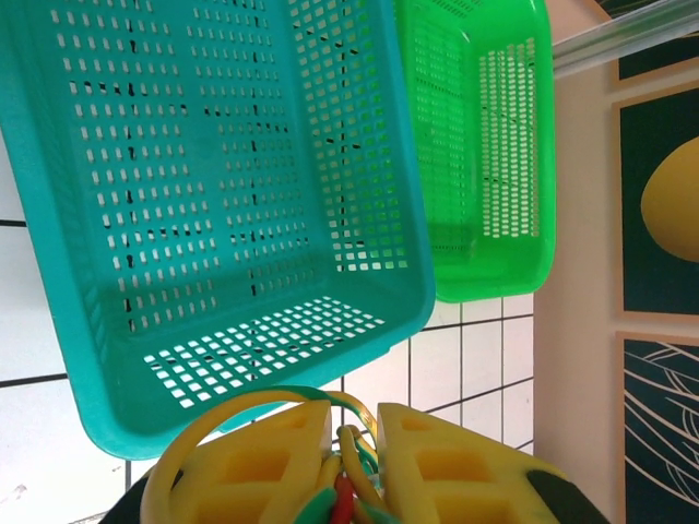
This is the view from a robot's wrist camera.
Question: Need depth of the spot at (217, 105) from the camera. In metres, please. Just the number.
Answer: 0.352

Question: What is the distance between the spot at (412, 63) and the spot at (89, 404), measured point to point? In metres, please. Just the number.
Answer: 0.467

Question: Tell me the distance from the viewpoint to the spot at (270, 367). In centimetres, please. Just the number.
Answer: 28.5

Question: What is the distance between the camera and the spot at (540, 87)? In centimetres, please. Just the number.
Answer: 52.4

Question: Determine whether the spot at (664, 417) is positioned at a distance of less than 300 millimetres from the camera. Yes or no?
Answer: No

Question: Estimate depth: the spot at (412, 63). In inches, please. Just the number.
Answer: 19.7

